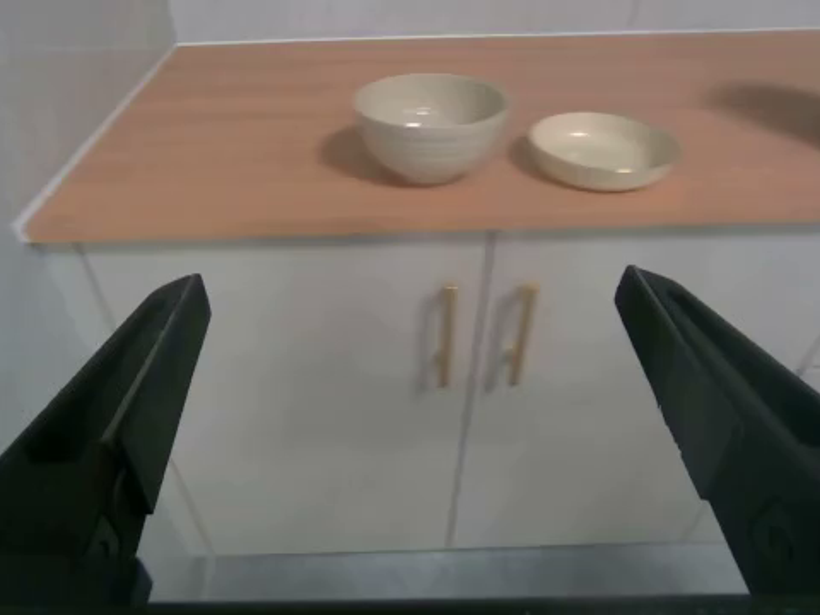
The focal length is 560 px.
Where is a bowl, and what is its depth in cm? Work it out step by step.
Pixel: (450, 142)
Edge pixels: (359, 128), (501, 128)
Span in the image = 501 - 359 = 142 px
True span ≈ 12.5 cm
Distance from the camera = focal length × true span / span in the image = 560 × 12.5 / 142 = 49.3 cm
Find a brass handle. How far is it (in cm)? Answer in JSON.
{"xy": [530, 291], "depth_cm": 56.5}
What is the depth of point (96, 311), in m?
0.568
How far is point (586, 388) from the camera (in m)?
0.679
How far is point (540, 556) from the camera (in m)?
1.023
